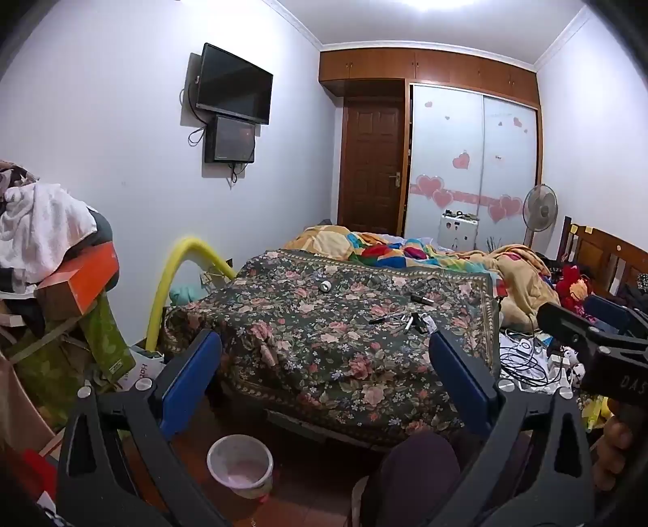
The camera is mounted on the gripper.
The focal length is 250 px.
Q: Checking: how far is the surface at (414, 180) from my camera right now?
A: About 230.2 centimetres
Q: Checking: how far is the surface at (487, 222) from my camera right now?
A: About 212.7 centimetres
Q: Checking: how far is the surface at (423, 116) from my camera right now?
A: About 206.1 centimetres
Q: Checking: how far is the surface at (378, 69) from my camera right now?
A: About 202.5 centimetres
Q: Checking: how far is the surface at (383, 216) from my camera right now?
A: About 311.9 centimetres
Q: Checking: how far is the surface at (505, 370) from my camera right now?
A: About 55.2 centimetres
